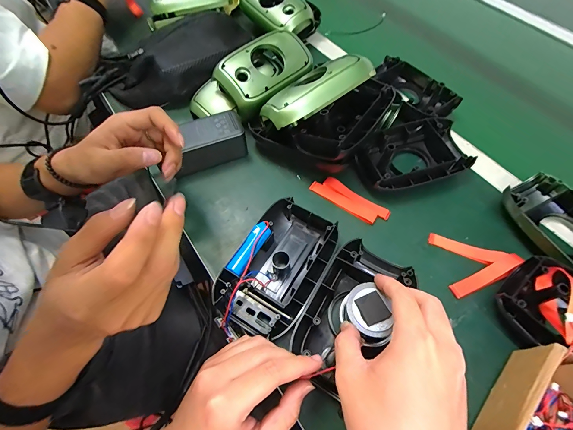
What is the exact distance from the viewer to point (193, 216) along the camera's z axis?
40.0 cm

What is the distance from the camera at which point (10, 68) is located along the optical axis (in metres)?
0.439

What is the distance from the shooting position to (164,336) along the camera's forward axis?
1.605 feet

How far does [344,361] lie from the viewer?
0.734 ft

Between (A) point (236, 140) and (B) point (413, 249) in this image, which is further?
(A) point (236, 140)

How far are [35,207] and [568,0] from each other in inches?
55.92

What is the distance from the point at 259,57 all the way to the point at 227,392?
470mm

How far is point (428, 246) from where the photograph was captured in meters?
0.376

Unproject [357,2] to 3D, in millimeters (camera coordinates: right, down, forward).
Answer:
(278, -832, 1146)

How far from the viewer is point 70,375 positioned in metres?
0.252

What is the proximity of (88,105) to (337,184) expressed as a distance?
47.8 cm

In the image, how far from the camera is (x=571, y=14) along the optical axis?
2.887ft

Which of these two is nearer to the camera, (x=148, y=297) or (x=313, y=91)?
(x=148, y=297)

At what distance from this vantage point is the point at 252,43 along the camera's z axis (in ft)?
1.416

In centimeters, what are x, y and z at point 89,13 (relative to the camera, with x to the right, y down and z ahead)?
(-35.6, -36.5, 52.2)

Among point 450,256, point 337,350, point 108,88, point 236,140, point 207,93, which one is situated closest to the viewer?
point 337,350

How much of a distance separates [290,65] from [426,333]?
0.404m

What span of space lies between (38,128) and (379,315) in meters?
0.773

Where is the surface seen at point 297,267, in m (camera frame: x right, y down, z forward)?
(0.013, 0.064, 0.354)

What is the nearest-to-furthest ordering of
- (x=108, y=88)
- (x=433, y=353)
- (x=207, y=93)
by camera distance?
(x=433, y=353)
(x=207, y=93)
(x=108, y=88)

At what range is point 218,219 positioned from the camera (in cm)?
40.0

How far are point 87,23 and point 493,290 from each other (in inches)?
30.10
